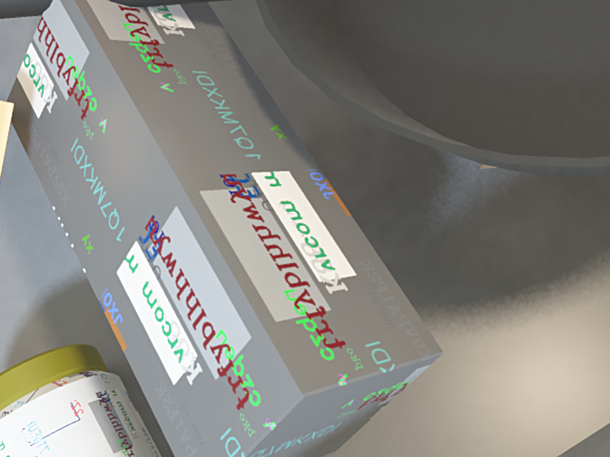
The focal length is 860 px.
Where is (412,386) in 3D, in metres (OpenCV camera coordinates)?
(0.054, 0.079, 0.430)

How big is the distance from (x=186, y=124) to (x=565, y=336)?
231mm

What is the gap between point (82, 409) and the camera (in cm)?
37.9

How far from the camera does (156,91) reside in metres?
0.303

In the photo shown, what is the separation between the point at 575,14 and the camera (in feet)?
1.042

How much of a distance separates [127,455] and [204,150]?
0.158 metres

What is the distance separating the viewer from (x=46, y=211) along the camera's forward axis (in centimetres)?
47.9

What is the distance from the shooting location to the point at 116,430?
1.256ft

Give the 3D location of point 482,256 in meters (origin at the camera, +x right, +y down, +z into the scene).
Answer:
(0.091, 0.014, 0.443)

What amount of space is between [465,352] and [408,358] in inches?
6.33

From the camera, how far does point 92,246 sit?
0.318 m

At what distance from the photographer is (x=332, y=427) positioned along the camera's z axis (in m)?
0.294

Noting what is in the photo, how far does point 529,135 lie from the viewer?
0.979ft

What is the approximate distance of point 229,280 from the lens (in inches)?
10.36

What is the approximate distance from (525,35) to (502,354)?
174 mm

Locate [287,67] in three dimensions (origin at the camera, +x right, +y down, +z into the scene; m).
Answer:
(-0.010, -0.091, 0.486)

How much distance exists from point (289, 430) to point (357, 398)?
0.026 meters
